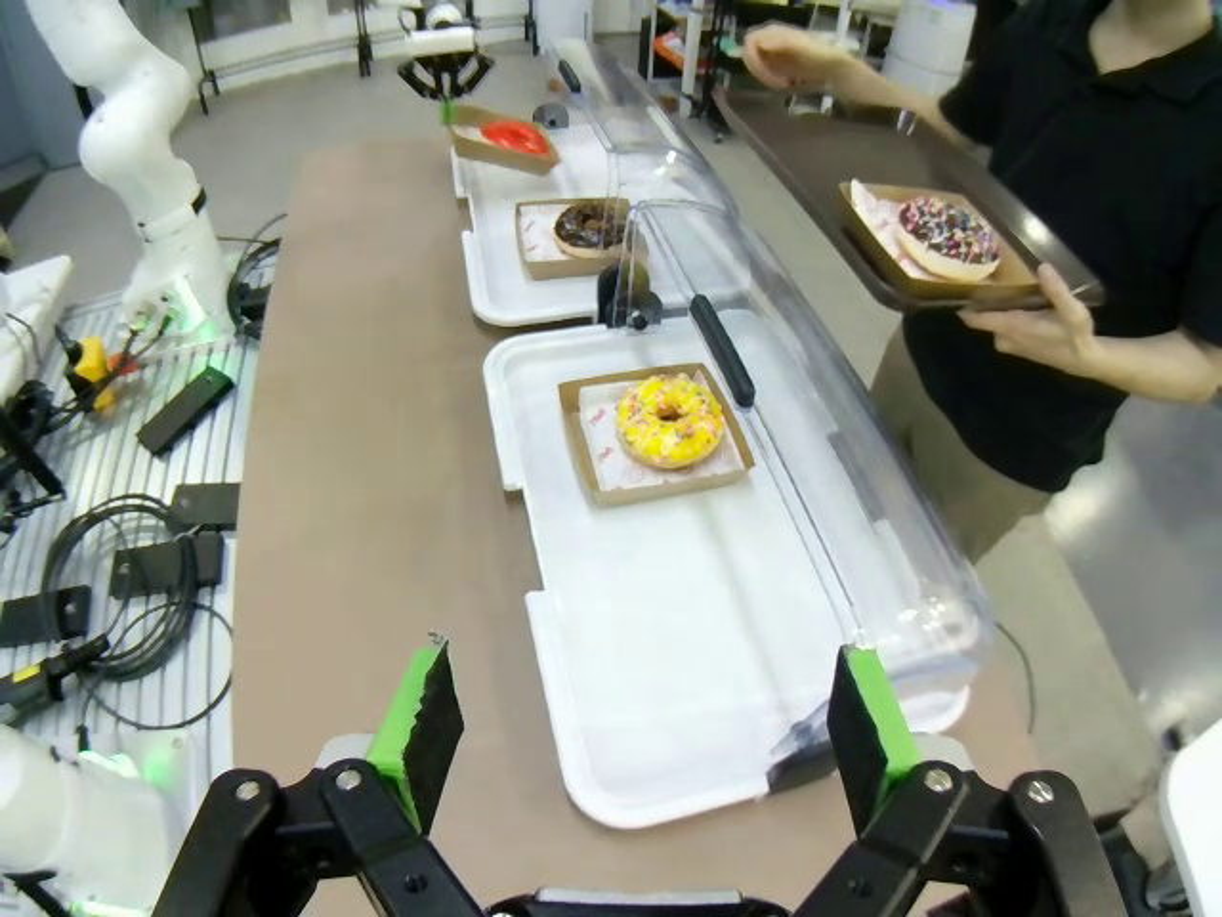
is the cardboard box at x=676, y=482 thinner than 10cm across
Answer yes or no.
no
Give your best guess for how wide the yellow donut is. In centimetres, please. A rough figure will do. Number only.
9
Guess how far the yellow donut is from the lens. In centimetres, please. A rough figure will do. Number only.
61
